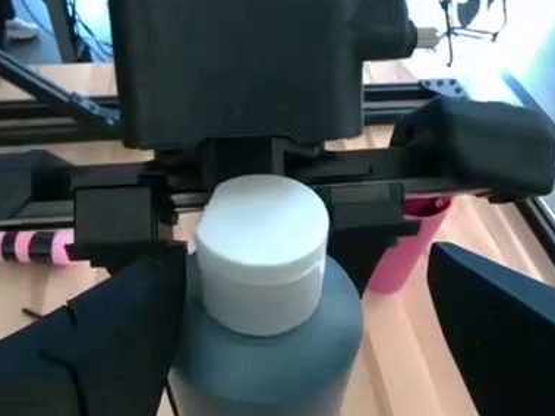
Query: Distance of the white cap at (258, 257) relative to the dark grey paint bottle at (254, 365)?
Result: 2.5 cm
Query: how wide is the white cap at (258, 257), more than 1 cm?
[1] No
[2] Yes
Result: [2]
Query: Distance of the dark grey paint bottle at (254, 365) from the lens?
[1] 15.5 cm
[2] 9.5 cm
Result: [2]
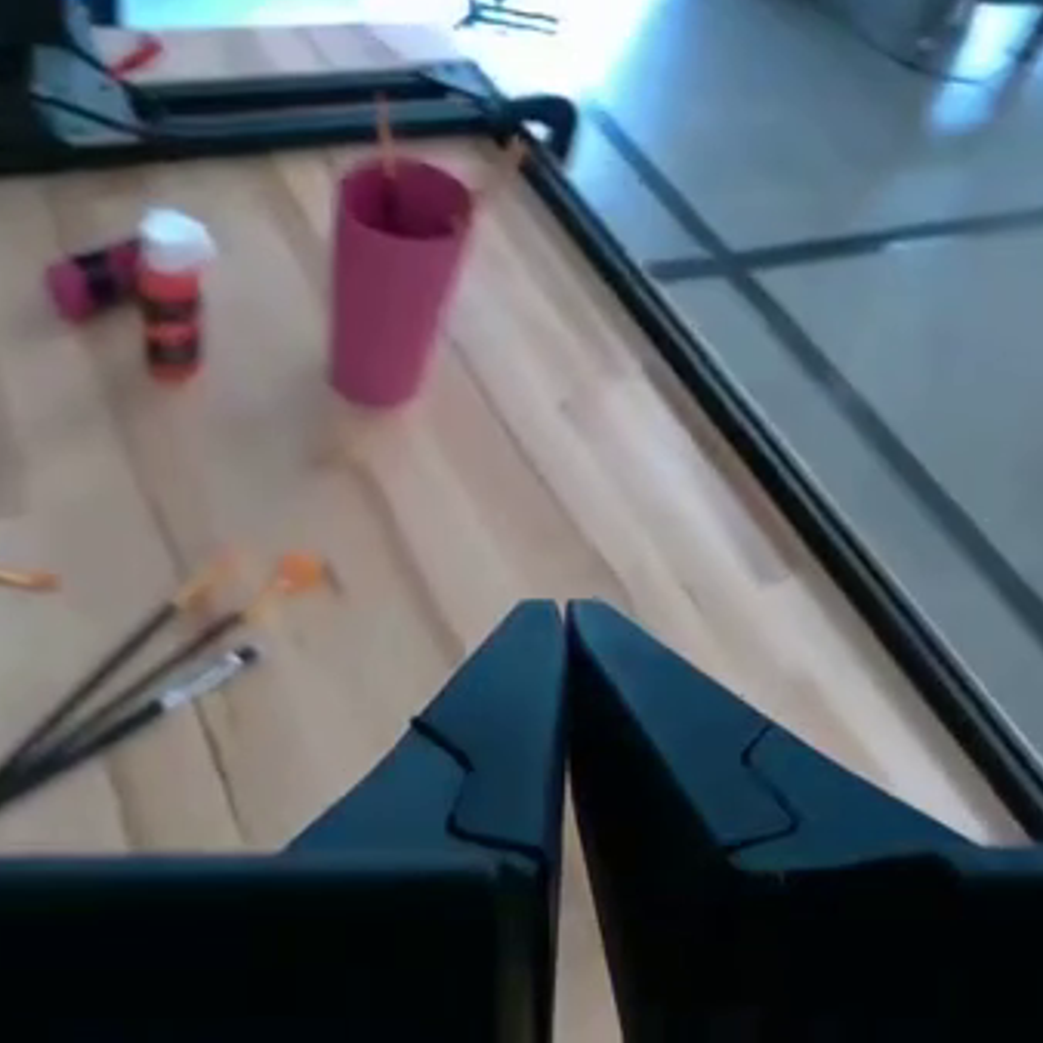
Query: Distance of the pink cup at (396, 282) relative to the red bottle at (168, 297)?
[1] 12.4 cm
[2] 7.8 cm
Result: [1]
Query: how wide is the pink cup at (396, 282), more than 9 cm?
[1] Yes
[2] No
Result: [2]
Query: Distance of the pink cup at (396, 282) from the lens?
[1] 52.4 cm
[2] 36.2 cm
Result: [1]
